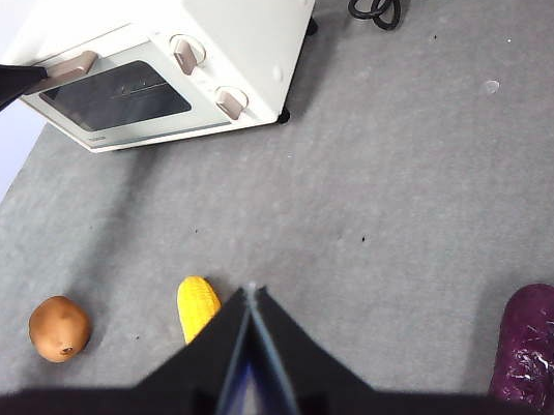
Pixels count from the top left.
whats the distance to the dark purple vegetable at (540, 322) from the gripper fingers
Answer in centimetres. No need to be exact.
approximately 23 centimetres
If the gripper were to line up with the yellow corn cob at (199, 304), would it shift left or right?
left
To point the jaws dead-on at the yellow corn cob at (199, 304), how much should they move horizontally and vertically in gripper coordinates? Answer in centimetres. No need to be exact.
left: 5 centimetres / down: 18 centimetres
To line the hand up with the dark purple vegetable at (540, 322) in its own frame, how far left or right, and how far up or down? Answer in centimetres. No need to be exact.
right: 17 centimetres / down: 9 centimetres
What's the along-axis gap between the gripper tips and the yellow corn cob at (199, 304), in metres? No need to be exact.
approximately 0.27 metres
